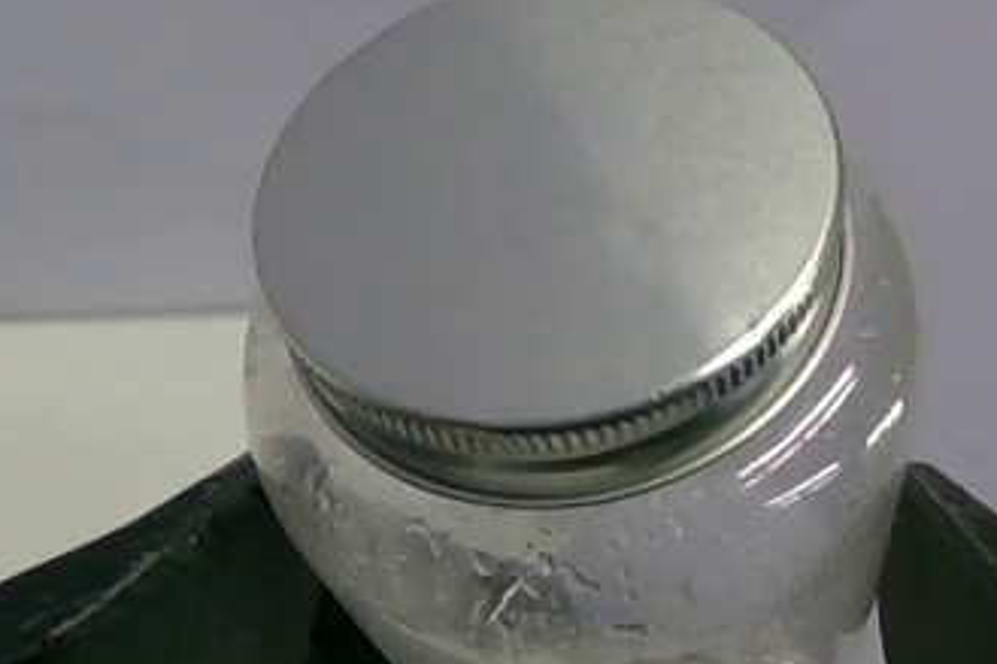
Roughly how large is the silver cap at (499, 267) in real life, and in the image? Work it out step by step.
Actual span ≈ 4.8 cm
Edge pixels: (316, 383), (806, 74)
Span in the image = √((806 − 316)² + (383 − 74)²) = 579 px
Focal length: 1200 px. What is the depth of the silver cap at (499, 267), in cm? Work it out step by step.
Depth = focal length × actual span / span in the image = 1200 × 4.8 / 579 = 9.9 cm
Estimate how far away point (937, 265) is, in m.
0.82
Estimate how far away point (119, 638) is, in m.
0.09
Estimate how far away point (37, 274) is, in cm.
59.6
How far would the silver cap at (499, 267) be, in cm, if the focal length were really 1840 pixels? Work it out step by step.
Depth = focal length × actual span / span in the image = 1840 × 4.8 / 579 = 15.3 cm
